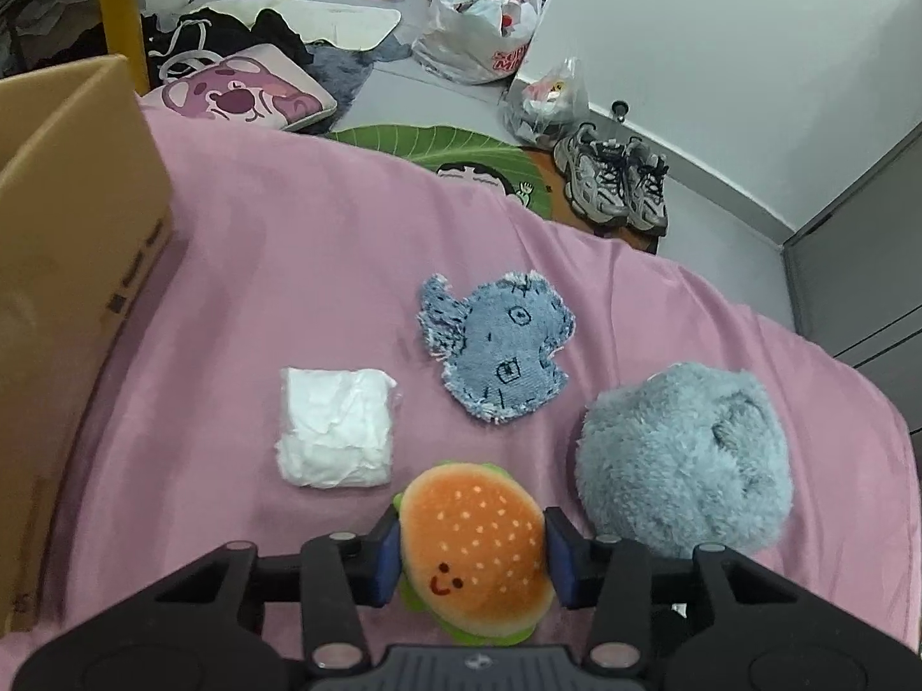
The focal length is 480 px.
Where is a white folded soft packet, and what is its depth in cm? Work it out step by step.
Location: (336, 427)
Edge pixels: (332, 488), (337, 371)
Size in the image = √((337 - 332)² + (488 - 371)²) = 117 px
Actual size ≈ 4.1 cm
Distance = focal length × actual size / size in the image = 480 × 4.1 / 117 = 16.8 cm
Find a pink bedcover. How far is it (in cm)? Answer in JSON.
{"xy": [259, 266], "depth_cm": 19.3}
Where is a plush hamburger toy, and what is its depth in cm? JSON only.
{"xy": [475, 556], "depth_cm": 12.6}
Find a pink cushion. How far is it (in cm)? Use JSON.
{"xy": [246, 94], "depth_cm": 67.6}
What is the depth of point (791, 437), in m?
0.222
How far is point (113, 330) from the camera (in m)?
0.149
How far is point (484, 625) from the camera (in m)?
0.123
